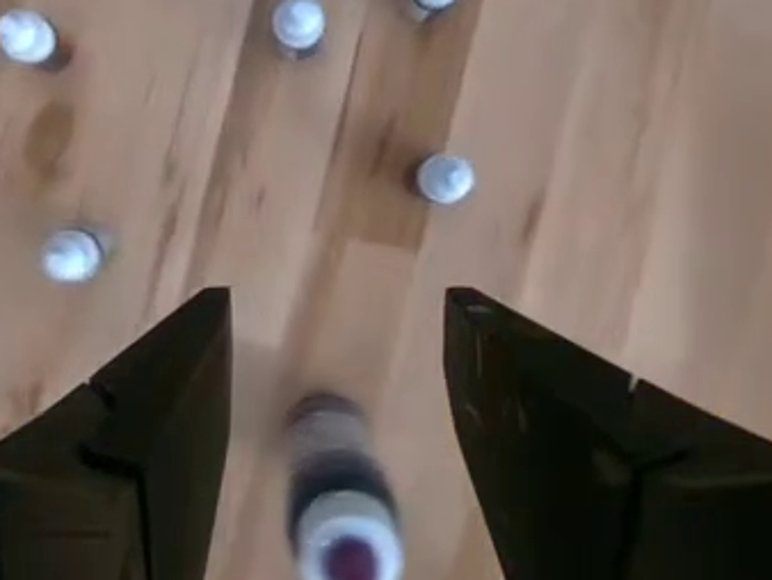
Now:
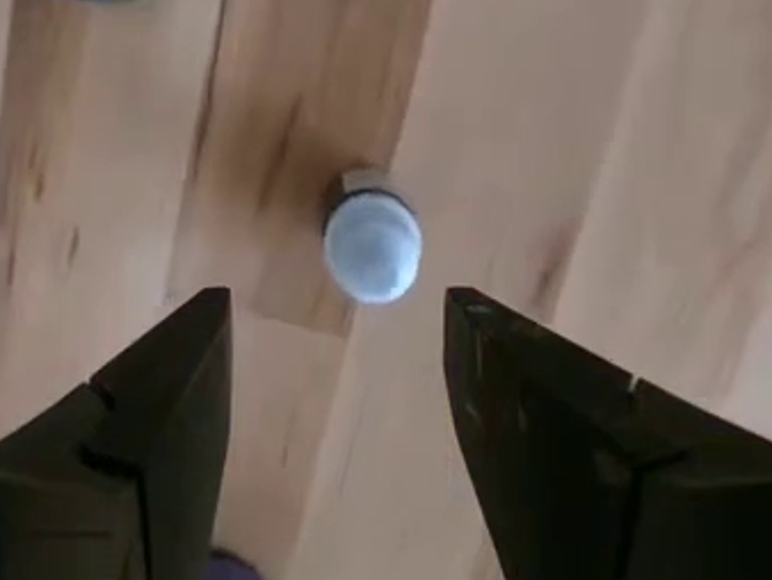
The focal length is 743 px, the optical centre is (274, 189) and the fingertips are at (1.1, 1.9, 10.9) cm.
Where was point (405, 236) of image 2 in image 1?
[453, 192]
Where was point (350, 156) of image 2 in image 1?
[421, 149]
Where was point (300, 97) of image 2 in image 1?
[394, 115]
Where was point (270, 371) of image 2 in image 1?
[371, 276]
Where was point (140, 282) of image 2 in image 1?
[297, 220]
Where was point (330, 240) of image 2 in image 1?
[410, 195]
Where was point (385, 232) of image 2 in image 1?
[442, 191]
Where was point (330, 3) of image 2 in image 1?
[412, 65]
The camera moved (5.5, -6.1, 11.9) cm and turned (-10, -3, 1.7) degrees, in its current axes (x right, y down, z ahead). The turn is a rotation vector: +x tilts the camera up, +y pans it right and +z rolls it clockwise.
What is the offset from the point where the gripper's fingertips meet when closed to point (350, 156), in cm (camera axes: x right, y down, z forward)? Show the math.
Same point in image 1: (421, 149)
Lens distortion: small
With the camera's turn undone = (421, 149) rotated by (10, 3, -1.7) degrees = (463, 10)
Shift in y = 10 − 156 = -146 px
Pixels from centre = 10 − 189 = -179 px
Depth = (focal length × move down − pixels from centre × move ahead) / shift = (743 × (-6.1) − (-179) × 11.9) / (-146) = (-4532.3 − (-2130.1)) / (-146) = -2402.2 / (-146) = 16.5 cm
Right of the camera = (x − centre x) × depth / focal length = (350 − 274) × 16.5 / 743 = 1.7 cm
Down from the camera = (y − centre y) × depth / focal length = (156 − 189) × 16.5 / 743 = -0.7 cm
Offset = (right, down, depth) − fingertips = (1.7, -0.7, 16.5) − (1.1, 1.9, 10.9) = (0.6, -2.6, 5.6) cm
Would closing now pinch that exact spot? no
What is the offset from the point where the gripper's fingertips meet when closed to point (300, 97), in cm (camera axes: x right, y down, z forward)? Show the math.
Same point in image 1: (394, 115)
Lens distortion: small
With the camera's turn undone = (394, 115) rotated by (10, 3, -1.7) degrees = (435, -25)
Shift in x = 435 − 300 = 135 px
Pixels from centre = 435 − 274 = 161 px
Depth = (focal length × move right − pixels from centre × move ahead) / shift = (743 × 5.5 − 161 × 11.9) / 135 = (4086.5 − 1915.9) / 135 = 2170.6 / 135 = 16.1 cm
Right of the camera = (x − centre x) × depth / focal length = (300 − 274) × 16.1 / 743 = 0.6 cm
Down from the camera = (y − centre y) × depth / focal length = (97 − 189) × 16.1 / 743 = -2.0 cm
Offset = (right, down, depth) − fingertips = (0.6, -2.0, 16.1) − (1.1, 1.9, 10.9) = (-0.5, -3.9, 5.2) cm
Would closing now pinch that exact spot? no
